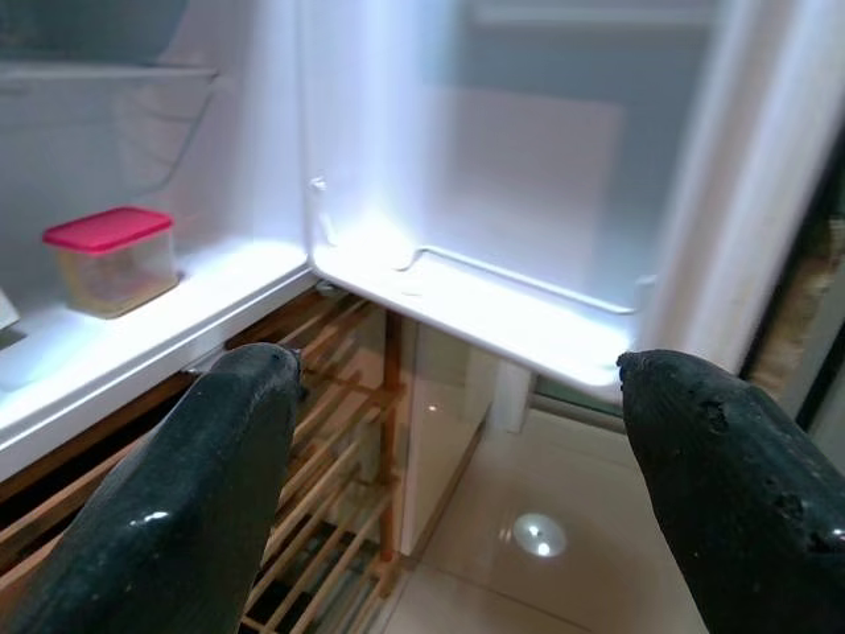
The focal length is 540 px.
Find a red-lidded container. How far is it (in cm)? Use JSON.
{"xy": [111, 258], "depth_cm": 41.1}
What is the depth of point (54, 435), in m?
0.336
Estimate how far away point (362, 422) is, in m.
0.728
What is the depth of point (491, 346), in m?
0.411
